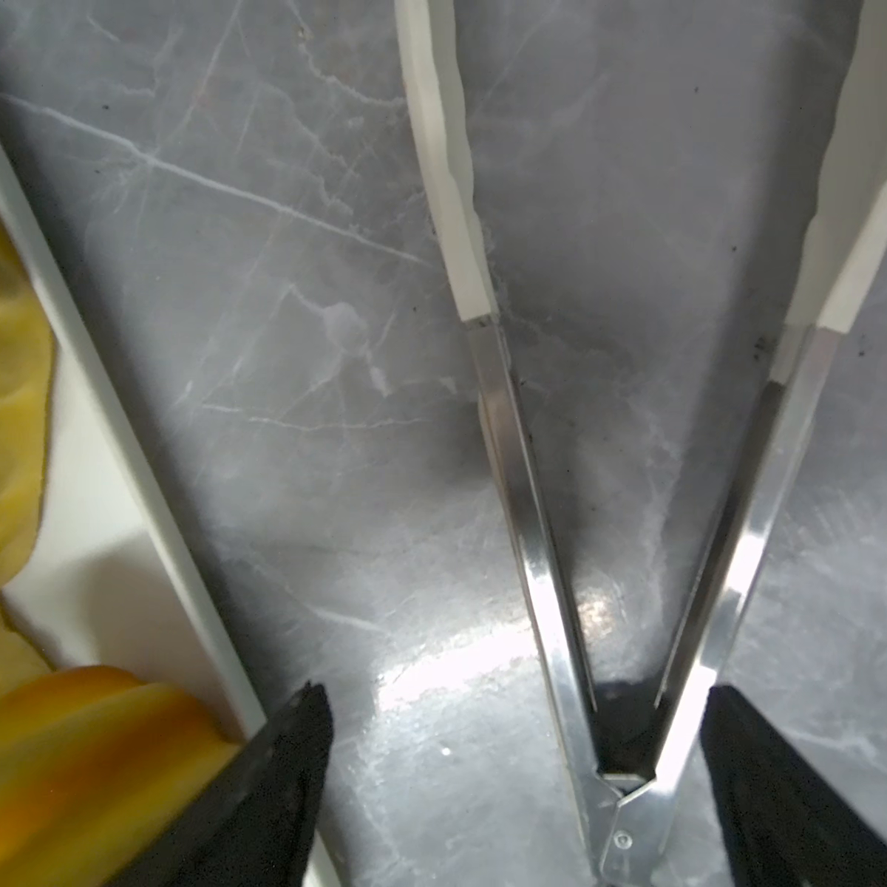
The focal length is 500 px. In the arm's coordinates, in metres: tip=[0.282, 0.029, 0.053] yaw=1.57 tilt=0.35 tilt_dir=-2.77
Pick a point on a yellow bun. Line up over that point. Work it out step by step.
Yellow bun: pixel (92, 752)
Going straight down, the gripper lands at: (523, 620)
Gap right in the image ~ -0.094 m
Gap up in the image ~ -0.019 m
Image right, in the arm's axes = (cos(yaw), sin(yaw)) = (cos(1.57), sin(1.57)) = (0.001, 1.000)
Image up, in the arm's axes = (-sin(yaw), cos(yaw)) = (-1.000, 0.001)
Move = gap right * image right + gap up * image up = -0.094 * (0.001, 1.000) + (-0.019) * (-1.000, 0.001) = (0.019, -0.094) m
Target = tip + move = (0.282, 0.029) + (0.019, -0.094) = (0.301, -0.065) m
Length of the move = sqrt(0.019**2 + (-0.094)**2) = 0.096 m
Lined up before the move (within 0.02 m)? 0.096 >= 0.02, so no
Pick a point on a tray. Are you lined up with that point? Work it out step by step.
Tray: pixel (107, 599)
Going straight down, the gripper lands at: (523, 620)
Gap right in the image ~ -0.124 m
Gap up in the image ~ -0.003 m
Image right, in the arm's axes = (cos(yaw), sin(yaw)) = (cos(1.57), sin(1.57)) = (0.001, 1.000)
Image up, in the arm's axes = (-sin(yaw), cos(yaw)) = (-1.000, 0.001)
Move = gap right * image right + gap up * image up = -0.124 * (0.001, 1.000) + (-0.003) * (-1.000, 0.001) = (0.003, -0.124) m
Target = tip + move = (0.282, 0.029) + (0.003, -0.124) = (0.285, -0.095) m
Length of the move = sqrt(0.003**2 + (-0.124)**2) = 0.124 m
Lined up (within 0.02 m)? 0.124 >= 0.02, so no
